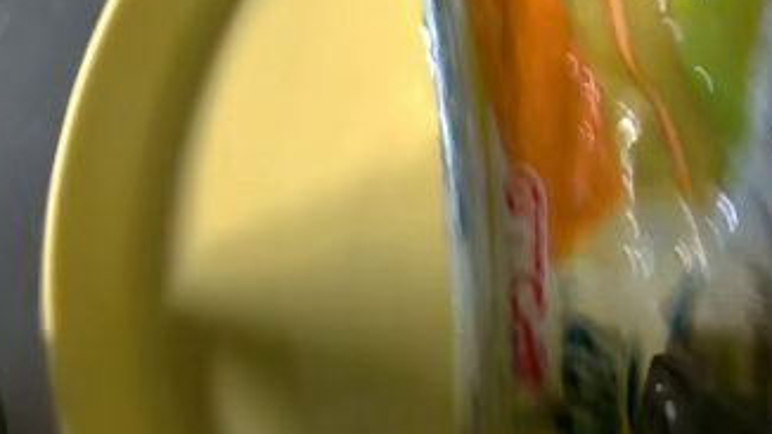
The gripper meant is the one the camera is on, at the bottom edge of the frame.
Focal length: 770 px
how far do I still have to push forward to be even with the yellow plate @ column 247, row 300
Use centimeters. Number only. 2.9
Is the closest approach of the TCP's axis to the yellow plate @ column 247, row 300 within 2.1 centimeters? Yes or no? yes
